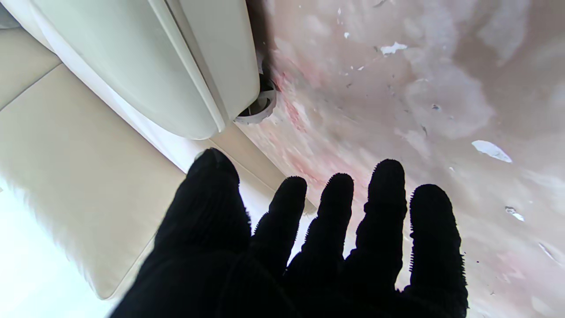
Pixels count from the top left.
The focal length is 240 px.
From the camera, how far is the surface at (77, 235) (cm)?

37.2 cm

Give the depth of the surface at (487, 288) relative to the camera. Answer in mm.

196 mm

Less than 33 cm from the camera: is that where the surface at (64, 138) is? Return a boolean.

false

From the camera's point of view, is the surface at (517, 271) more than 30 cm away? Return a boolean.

false

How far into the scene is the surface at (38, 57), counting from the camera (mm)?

494 mm

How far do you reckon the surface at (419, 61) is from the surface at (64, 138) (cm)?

55.7 cm

